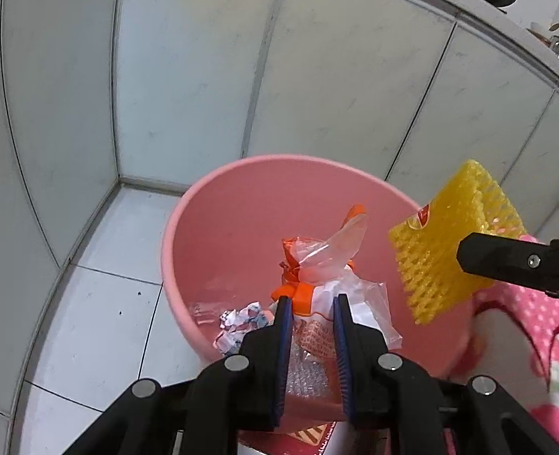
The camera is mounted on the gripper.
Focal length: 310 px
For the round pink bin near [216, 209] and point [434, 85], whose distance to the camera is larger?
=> point [434, 85]
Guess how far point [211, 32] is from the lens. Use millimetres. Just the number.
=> 569
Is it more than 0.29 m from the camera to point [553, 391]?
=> nope
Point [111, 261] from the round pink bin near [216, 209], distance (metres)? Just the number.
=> 0.593
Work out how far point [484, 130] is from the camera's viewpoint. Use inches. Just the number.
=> 26.7
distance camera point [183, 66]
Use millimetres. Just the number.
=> 622
